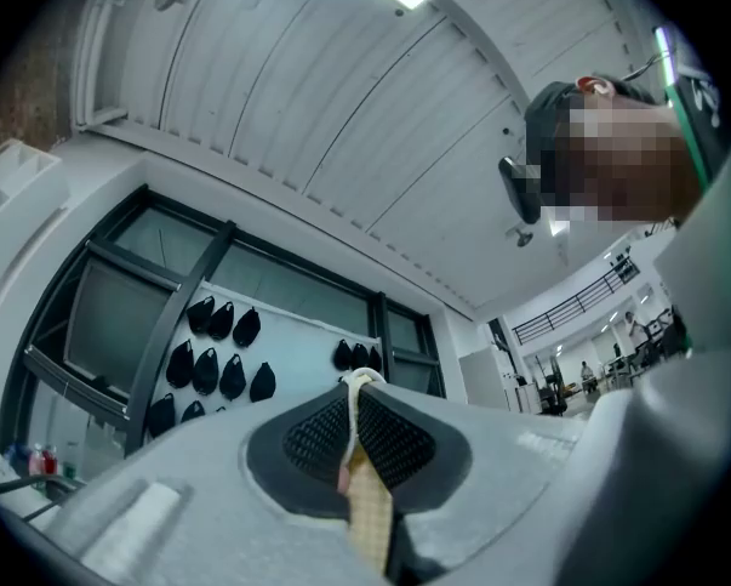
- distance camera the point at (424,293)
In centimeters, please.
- About 230.0 cm.
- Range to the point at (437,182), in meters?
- 1.425 m, roughly.
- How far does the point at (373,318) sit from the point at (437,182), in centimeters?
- Best guess: 149.0 cm.
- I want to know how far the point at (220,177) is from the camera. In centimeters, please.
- Roughly 102.1 cm from the viewpoint.
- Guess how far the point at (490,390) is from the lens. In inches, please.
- Roughly 63.6 in.
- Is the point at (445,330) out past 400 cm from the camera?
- no
